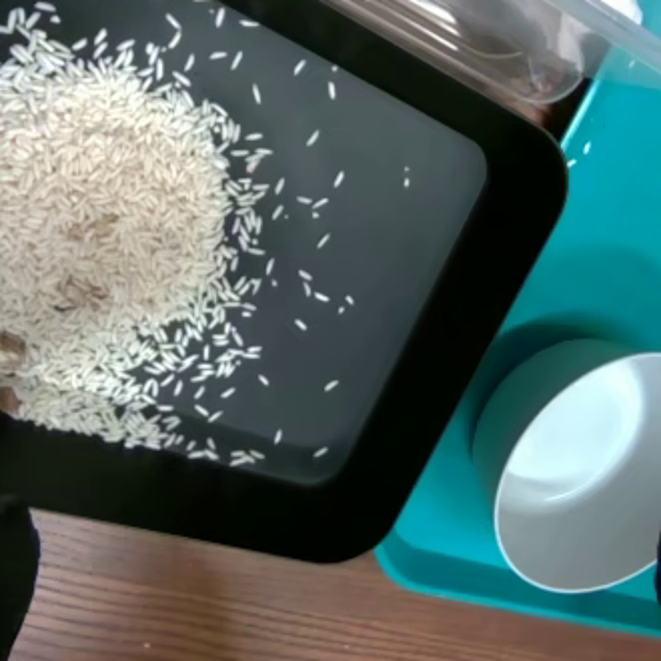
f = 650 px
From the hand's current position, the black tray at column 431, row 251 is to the right.
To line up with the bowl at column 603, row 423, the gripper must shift right.
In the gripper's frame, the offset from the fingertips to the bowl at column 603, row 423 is 5 inches right, 5 inches down and 8 inches forward.
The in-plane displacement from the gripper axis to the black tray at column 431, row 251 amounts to 1 inch right and 1 inch down.
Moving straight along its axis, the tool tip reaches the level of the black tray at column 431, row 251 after 7 inches.
